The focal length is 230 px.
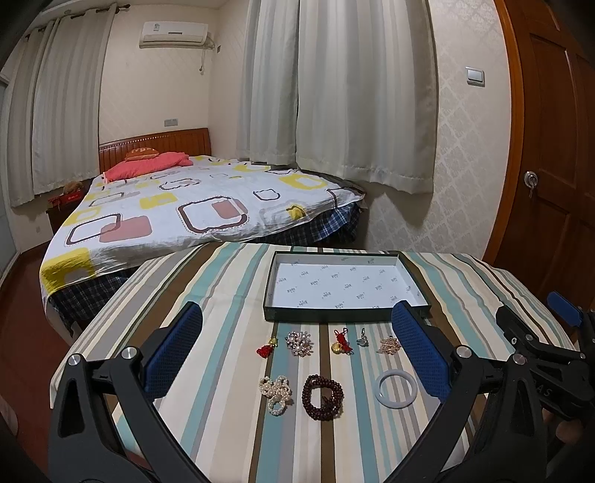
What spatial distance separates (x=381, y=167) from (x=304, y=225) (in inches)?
19.70

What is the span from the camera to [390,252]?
68.9 centimetres

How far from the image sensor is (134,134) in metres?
1.915

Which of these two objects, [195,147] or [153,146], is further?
[195,147]

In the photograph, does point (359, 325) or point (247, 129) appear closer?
point (359, 325)

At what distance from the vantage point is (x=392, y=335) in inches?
14.67

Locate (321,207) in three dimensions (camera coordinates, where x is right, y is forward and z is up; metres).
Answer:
(0.113, 1.060, 0.148)

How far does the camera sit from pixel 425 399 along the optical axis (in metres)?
0.241

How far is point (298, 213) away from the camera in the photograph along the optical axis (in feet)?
3.213

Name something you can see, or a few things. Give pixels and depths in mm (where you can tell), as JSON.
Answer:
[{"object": "bed", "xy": [193, 207], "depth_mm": 832}, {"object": "red charm", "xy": [267, 348], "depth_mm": 339}, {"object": "pearl strand", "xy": [276, 392]}, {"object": "dark red bead bracelet", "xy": [322, 396]}, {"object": "rose-gold chain", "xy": [389, 344]}, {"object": "red-gold charm", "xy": [340, 343], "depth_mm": 353}]

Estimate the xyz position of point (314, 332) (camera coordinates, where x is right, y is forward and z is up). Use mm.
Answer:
(30, 387, -166)

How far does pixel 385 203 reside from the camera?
3.784 ft

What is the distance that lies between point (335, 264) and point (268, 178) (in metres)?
0.836

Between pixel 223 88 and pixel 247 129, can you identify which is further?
pixel 223 88

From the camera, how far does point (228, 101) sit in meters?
2.073

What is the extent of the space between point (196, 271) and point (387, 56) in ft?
3.981

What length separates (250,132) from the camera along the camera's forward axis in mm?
1631

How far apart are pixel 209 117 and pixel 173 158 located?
0.900 m
